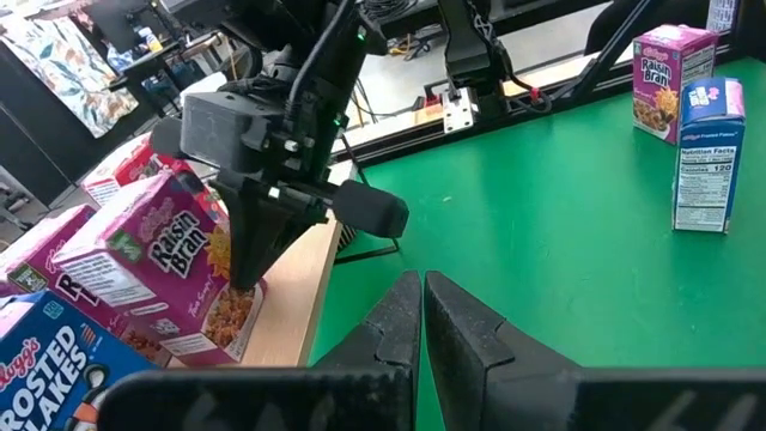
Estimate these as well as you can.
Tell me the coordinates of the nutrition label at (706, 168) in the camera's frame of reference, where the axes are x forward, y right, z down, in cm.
(32.7, 27.3, -4.3)
